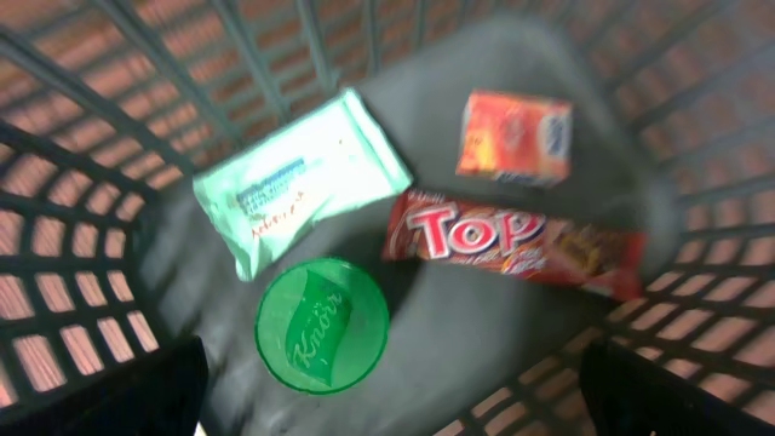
(1) The pale green pouch at <323, 167>: how far in front of the fingers, along the direction the hand points?
Solution: Looks like 17.3 centimetres.
(2) Is the orange Kleenex tissue pack at <517, 126> higher or lower than the gripper's aim point in the wrist camera, and by what distance?
Solution: Should be 1.1 centimetres up.
(3) how far left or right do the fingers have to go to be in line with the orange Kleenex tissue pack at <517, 126>
Solution: Close to 8.7 centimetres to the right.
(4) Sideways adjustment for the pale green pouch at <323, 167>?
Solution: Estimate: 4.3 centimetres to the left.
(5) the depth at the orange Kleenex tissue pack at <517, 126>?
Solution: It's 26.8 centimetres away.
